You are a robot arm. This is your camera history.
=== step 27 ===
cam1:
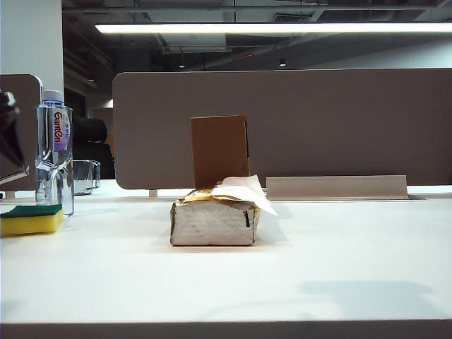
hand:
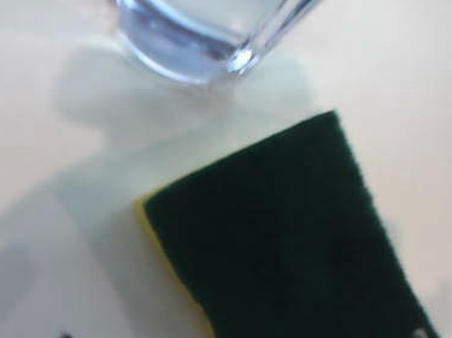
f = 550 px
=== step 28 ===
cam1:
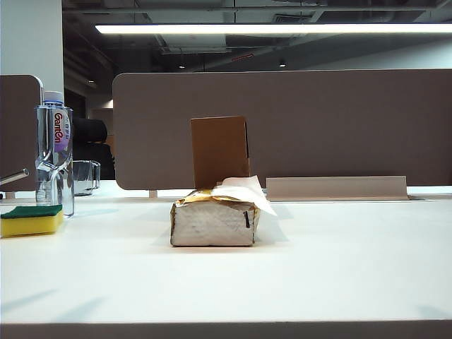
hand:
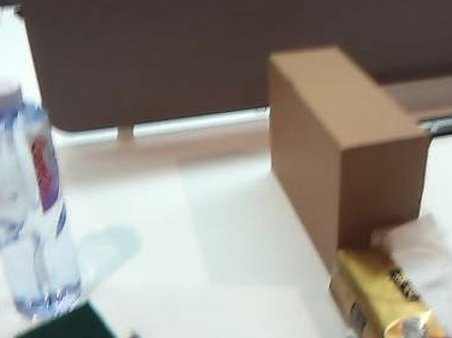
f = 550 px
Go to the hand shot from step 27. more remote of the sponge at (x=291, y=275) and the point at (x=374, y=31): the point at (x=374, y=31)
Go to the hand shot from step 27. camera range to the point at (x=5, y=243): 17.8 centimetres
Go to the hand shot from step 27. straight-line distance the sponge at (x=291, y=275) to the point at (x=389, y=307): 3.7 centimetres
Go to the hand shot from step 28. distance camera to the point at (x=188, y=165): 77.9 centimetres
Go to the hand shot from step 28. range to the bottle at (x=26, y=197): 48.3 centimetres
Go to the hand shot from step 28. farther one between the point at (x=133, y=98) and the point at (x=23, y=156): the point at (x=133, y=98)
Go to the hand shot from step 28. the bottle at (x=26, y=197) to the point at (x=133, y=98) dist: 34.9 centimetres
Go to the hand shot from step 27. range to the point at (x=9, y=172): 17.9 centimetres
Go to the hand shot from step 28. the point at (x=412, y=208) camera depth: 53.4 centimetres
